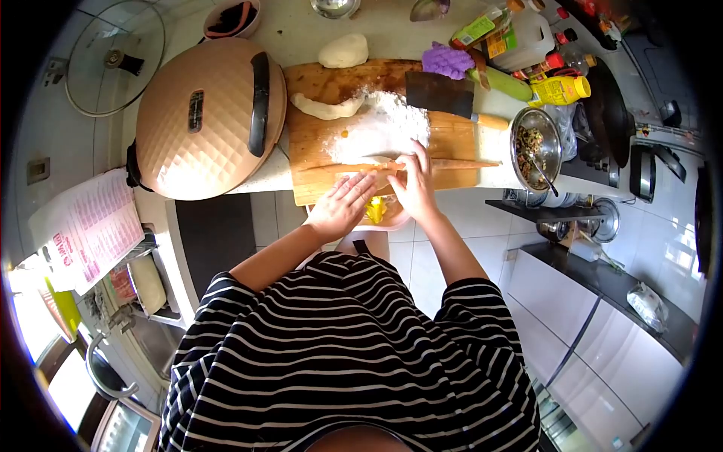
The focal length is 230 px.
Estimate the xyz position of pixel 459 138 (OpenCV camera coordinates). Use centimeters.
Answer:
(23.0, -18.0, 45.6)

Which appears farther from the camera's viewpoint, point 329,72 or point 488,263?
point 488,263

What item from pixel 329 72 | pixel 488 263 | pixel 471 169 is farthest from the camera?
pixel 488 263

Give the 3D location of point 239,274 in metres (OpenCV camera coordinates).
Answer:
(-0.169, 0.079, 0.298)

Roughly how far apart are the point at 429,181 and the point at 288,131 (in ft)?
0.960

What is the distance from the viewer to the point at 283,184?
18.20 inches

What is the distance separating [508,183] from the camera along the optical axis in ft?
1.685

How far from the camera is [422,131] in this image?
17.47 inches

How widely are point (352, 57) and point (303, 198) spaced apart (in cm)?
29.7

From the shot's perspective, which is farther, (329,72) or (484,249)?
(484,249)

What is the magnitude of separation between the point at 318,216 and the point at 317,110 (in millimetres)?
200

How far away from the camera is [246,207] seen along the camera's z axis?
1.146 metres

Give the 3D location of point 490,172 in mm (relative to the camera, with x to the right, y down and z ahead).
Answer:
(335, -119, 500)

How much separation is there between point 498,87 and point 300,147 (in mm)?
485

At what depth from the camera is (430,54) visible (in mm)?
379

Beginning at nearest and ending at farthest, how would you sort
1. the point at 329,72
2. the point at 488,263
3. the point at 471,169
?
the point at 329,72 < the point at 471,169 < the point at 488,263

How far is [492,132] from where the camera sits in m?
0.474

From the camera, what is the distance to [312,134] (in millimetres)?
428

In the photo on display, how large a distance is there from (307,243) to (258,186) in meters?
0.181

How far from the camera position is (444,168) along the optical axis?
0.457m

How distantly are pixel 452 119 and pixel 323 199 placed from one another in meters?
0.325

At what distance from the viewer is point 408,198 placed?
41.7cm
